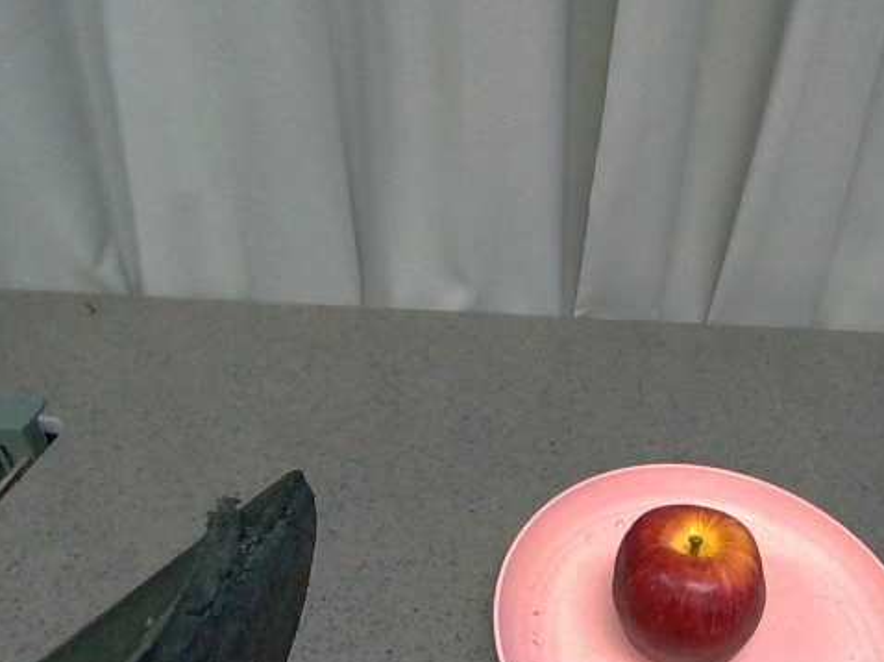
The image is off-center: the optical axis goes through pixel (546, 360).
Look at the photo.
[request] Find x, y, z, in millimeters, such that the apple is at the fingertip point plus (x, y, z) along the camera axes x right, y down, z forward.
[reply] (57, 87, 246)
